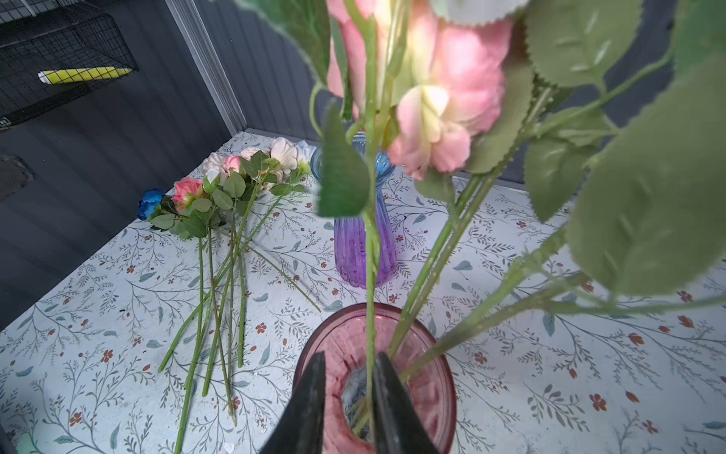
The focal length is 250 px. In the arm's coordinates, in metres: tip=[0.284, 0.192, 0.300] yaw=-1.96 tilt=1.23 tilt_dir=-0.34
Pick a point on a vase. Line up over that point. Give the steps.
Vase: at (338, 336)
Spot straight below the gripper: (376, 442)
Offset right in the picture ≈ -0.018 m
Offset up in the picture ≈ 0.043 m
Picture right, in the arm's axes = (cos(yaw), sin(yaw)) = (cos(-1.96), sin(-1.96)) = (-0.379, -0.925)
Picture up, in the arm's axes = (-sin(yaw), cos(yaw)) = (0.925, -0.379)
Move = offset right · picture right + offset up · picture up = -0.018 · (-0.379, -0.925) + 0.043 · (0.925, -0.379) = (0.047, 0.000) m
Goal = tip + move = (0.284, 0.192) + (0.047, 0.000) = (0.331, 0.192) m
Distance to move = √(0.047² + 0.000²) = 0.047 m
Lined up before moving (within 0.02 m)? 0.047 ≥ 0.02, so no
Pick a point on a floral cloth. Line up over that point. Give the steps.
Floral cloth: at (586, 383)
Spot straight below the gripper: (376, 442)
Offset right in the picture ≈ 0.262 m
Offset up in the picture ≈ 0.048 m
Picture right, in the arm's axes = (cos(yaw), sin(yaw)) = (cos(-1.96), sin(-1.96)) = (-0.379, -0.925)
Picture up, in the arm's axes = (-sin(yaw), cos(yaw)) = (0.925, -0.379)
Move = offset right · picture right + offset up · picture up = 0.262 · (-0.379, -0.925) + 0.048 · (0.925, -0.379) = (-0.055, -0.261) m
Goal = tip + move = (0.284, 0.192) + (-0.055, -0.261) = (0.229, -0.069) m
Distance to move = √((-0.055)² + (-0.261)²) = 0.267 m
Lined up before moving (within 0.02 m)? 0.267 ≥ 0.02, so no
